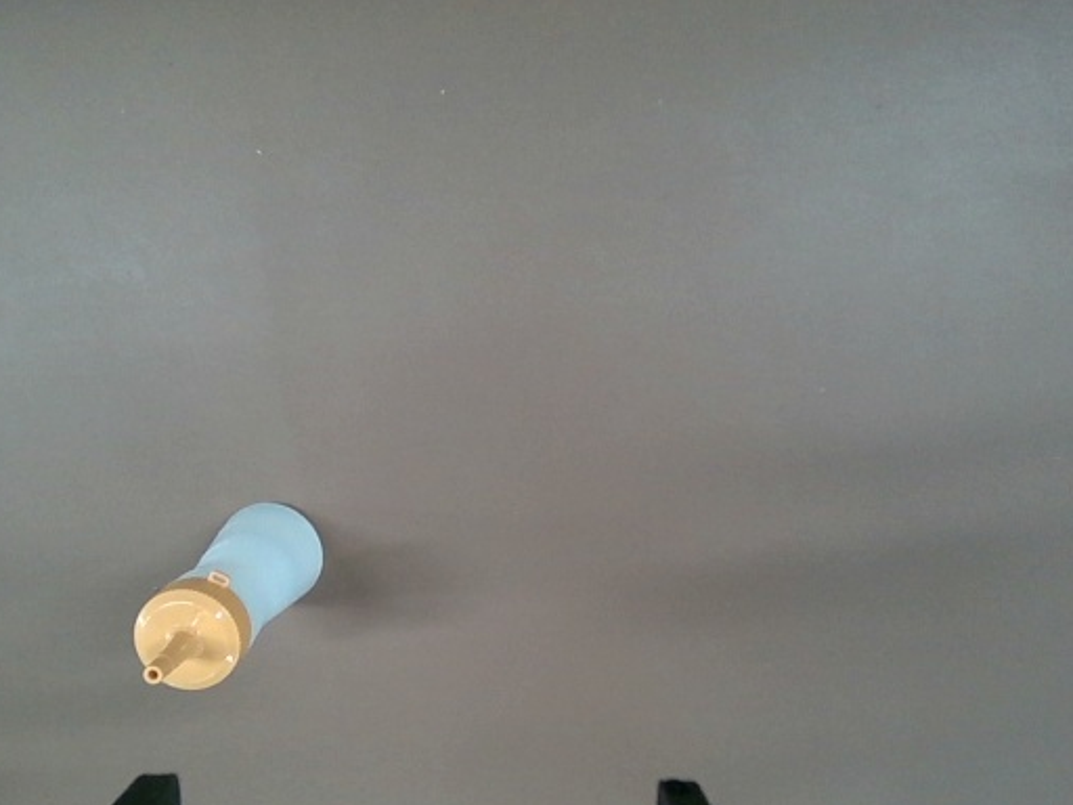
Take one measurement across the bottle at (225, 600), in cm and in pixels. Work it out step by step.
True span ≈ 4.7 cm
Opposite edges: (194, 568), (257, 632)
Span in the image = √((257 − 194)² + (632 − 568)²) = 90 px
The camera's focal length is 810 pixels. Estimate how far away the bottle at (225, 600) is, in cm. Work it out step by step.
Distance = focal length × true span ÷ span in the image = 810 × 4.7 ÷ 90 = 42.3 cm
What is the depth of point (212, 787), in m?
0.59
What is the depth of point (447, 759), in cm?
58.4
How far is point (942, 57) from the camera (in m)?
0.48
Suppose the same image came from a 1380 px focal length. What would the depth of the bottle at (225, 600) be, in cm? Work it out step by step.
Distance = focal length × true span ÷ span in the image = 1380 × 4.7 ÷ 90 = 72.1 cm
